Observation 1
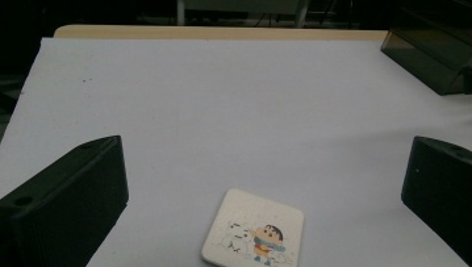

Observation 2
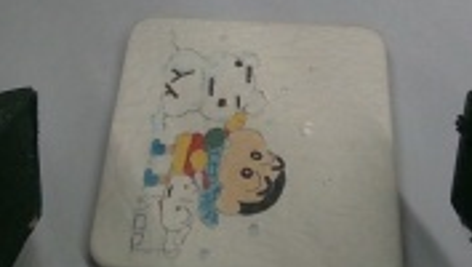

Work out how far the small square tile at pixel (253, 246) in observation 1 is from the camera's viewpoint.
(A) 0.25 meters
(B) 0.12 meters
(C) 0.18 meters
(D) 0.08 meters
C
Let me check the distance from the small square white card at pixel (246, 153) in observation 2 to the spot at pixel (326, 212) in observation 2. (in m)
0.02 meters
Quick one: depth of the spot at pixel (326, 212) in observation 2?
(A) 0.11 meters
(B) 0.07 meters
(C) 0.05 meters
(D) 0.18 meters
A
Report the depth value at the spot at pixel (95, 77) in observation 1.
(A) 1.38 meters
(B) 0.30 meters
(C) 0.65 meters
B
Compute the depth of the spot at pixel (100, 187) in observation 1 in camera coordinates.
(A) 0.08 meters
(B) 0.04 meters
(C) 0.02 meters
A
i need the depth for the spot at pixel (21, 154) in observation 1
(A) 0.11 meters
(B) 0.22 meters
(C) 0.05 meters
B
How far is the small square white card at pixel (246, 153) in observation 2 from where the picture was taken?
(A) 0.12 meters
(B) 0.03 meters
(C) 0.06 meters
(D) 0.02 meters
A
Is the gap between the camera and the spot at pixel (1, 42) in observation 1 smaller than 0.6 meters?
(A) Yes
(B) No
B
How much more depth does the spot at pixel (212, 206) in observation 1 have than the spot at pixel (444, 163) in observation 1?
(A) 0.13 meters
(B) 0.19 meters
A
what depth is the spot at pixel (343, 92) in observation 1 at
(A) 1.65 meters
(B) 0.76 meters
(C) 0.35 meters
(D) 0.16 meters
C
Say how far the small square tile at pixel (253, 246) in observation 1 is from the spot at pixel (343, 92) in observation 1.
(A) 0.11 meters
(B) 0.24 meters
B
